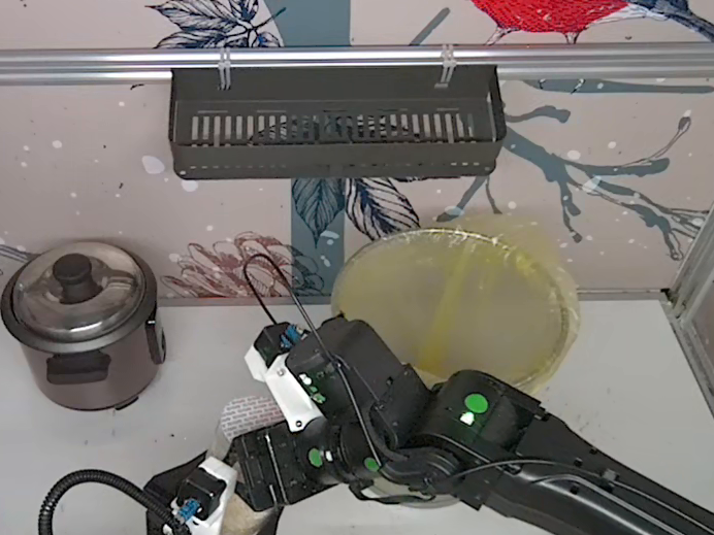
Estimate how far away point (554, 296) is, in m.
0.850
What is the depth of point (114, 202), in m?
1.140
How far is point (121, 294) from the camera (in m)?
1.000
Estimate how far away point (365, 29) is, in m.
0.953
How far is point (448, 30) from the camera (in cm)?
94.5
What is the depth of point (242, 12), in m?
0.933
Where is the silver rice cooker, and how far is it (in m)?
(82, 314), 0.994 m
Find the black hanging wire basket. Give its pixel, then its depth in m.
(377, 122), 1.084 m
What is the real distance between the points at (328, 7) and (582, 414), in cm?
65.7
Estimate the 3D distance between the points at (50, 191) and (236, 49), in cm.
36.2
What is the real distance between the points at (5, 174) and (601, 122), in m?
0.849
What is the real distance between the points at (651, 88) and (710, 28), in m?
0.092
